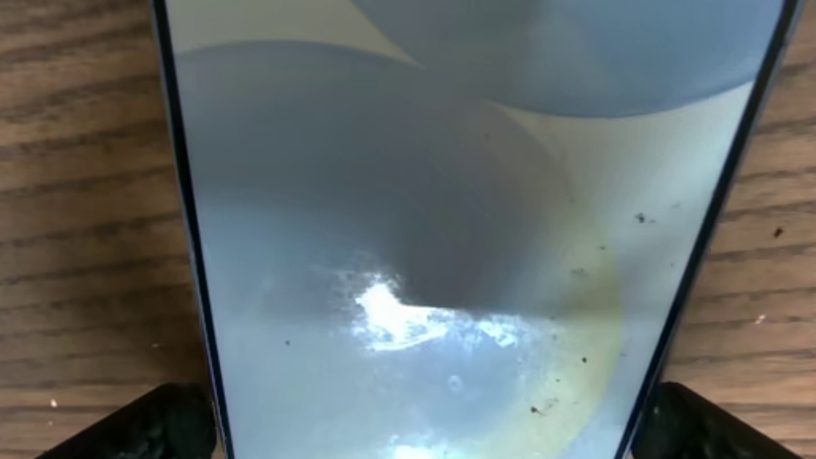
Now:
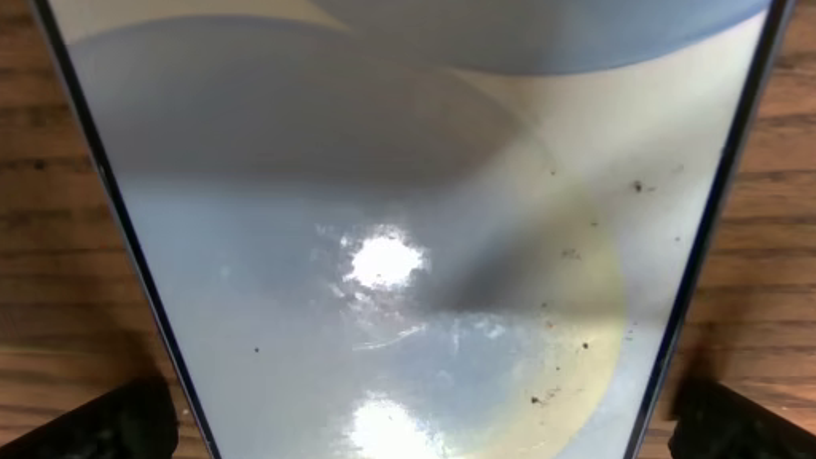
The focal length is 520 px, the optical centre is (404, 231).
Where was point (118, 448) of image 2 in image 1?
on the gripper
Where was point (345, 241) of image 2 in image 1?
moved
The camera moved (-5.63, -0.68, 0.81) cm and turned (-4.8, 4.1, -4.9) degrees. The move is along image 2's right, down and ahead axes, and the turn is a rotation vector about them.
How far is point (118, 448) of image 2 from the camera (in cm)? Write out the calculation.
Same point in image 1: it moves with the camera, so can't triangulate
Estimated depth ≈ 7.9 cm
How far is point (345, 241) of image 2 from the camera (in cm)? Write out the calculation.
Same point in image 1: it moved, so can't triangulate
Estimated depth ≈ 7.6 cm
